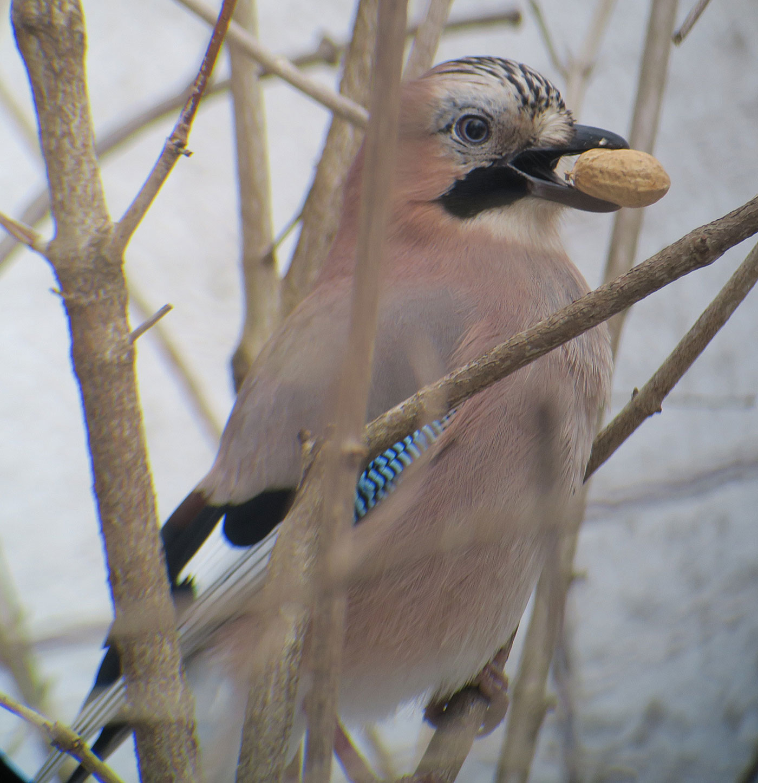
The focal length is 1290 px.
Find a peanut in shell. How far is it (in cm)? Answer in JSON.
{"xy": [620, 177], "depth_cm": 35.1}
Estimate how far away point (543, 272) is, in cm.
39.7
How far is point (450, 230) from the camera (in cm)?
40.7
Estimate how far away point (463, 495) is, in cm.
35.6
